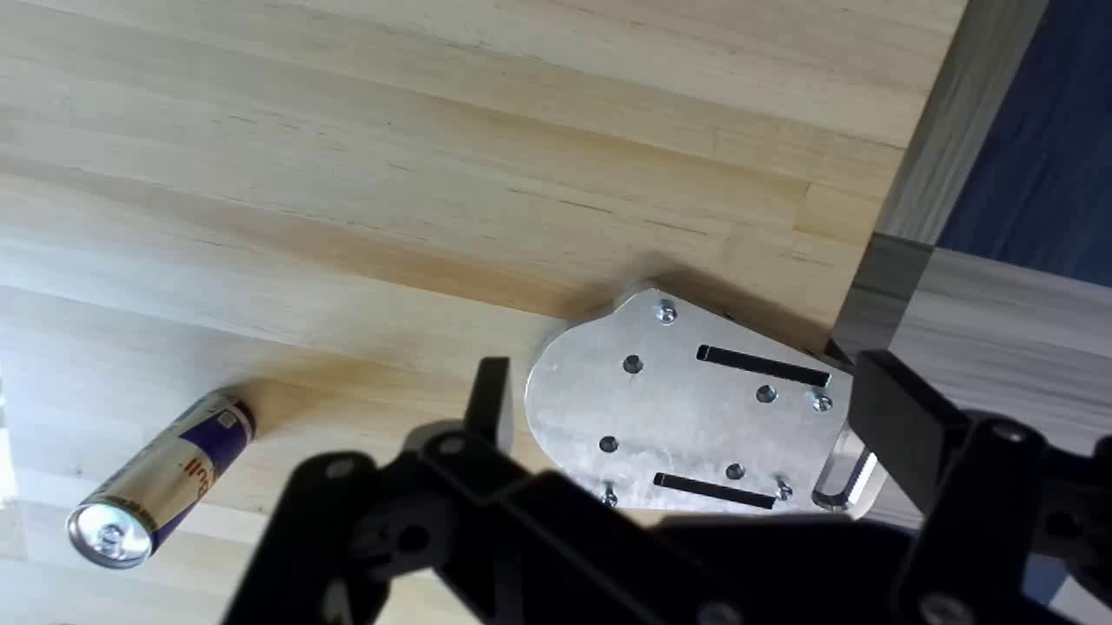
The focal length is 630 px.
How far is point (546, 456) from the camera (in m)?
0.510
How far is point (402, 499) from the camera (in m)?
0.103
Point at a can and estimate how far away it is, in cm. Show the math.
Location: (122, 523)
Opposite edges: (138, 452), (190, 510)
Apparent size = sqrt((190 - 138)^2 + (510 - 452)^2) = 78 px
True size: about 5.1 cm
Depth = focal length * true size / apparent size = 630 * 5.1 / 78 = 41.2 cm
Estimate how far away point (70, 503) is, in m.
0.547
